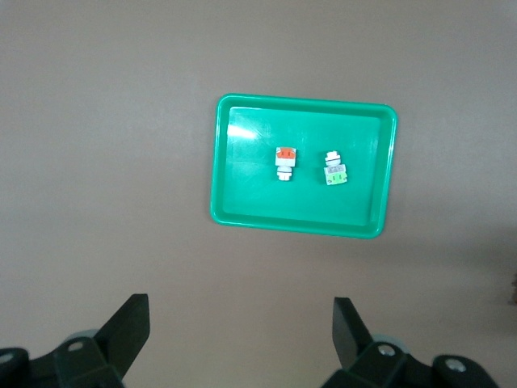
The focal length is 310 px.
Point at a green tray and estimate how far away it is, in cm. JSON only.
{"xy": [254, 124], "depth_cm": 61.2}
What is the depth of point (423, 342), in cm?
64.7
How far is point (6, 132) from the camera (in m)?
0.64
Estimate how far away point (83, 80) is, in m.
0.62
